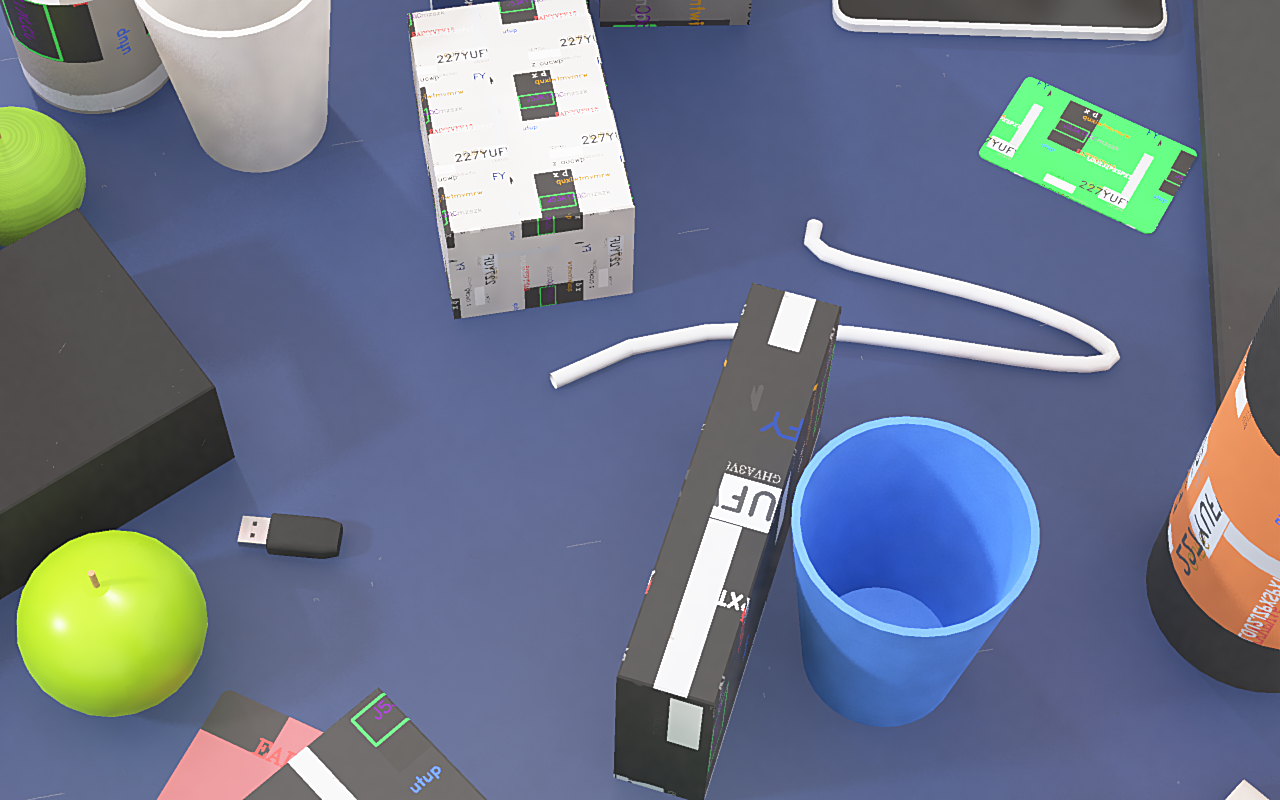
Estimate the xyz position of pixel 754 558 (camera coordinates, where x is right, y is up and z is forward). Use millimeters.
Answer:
(41, -56, 783)

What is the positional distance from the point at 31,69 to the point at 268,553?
10.25 inches

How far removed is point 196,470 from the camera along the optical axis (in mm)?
897

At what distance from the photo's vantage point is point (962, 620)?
0.852 meters

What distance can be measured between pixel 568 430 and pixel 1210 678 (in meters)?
0.278

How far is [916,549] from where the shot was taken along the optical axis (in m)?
0.855

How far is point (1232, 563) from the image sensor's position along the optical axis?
2.634ft

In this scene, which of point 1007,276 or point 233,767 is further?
point 1007,276

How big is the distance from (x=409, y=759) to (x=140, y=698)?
8.51 inches

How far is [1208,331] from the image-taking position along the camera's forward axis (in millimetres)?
952

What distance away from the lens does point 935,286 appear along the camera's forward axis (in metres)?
0.955

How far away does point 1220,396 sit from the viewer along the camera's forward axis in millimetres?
923

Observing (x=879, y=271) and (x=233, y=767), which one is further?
(x=879, y=271)

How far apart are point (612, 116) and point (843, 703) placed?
265mm

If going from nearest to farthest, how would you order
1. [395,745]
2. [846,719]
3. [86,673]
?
1. [395,745]
2. [86,673]
3. [846,719]

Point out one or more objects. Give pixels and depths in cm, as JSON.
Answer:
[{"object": "plug", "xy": [292, 535], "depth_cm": 88.0}]

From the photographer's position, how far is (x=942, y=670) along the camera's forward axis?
2.607 feet

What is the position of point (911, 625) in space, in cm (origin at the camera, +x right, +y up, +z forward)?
(10.8, -9.0, 87.3)
